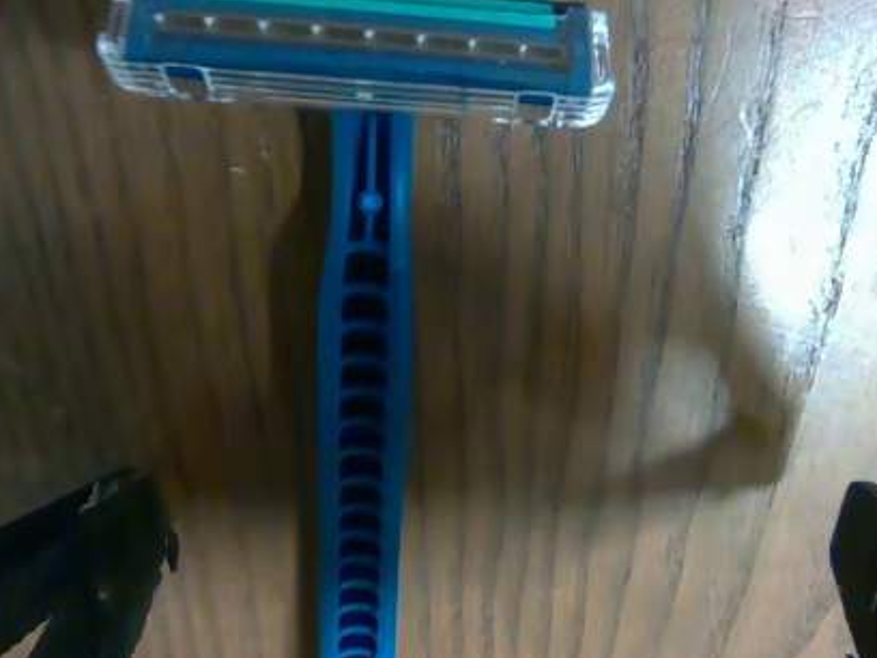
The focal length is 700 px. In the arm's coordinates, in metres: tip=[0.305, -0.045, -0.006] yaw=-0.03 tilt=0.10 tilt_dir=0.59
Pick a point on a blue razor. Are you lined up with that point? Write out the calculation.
Blue razor: at (362, 433)
Going straight down, the gripper lands at: (485, 499)
Error right in the image ≈ -0.016 m
Error up in the image ≈ 0.017 m
Image right, in the arm's axes = (cos(yaw), sin(yaw)) = (cos(-0.03), sin(-0.03)) = (1.000, -0.030)
Image up, in the arm's axes = (-sin(yaw), cos(yaw)) = (0.030, 1.000)
Move = error right · image right + error up · image up = -0.016 · (1.000, -0.030) + 0.017 · (0.030, 1.000) = (-0.015, 0.017) m
Goal = tip + move = (0.305, -0.045) + (-0.015, 0.017) = (0.290, -0.028) m
Length of the move = √((-0.015)² + 0.017²) = 0.023 m
Lined up (within 0.02 m)? 0.023 ≥ 0.02, so no
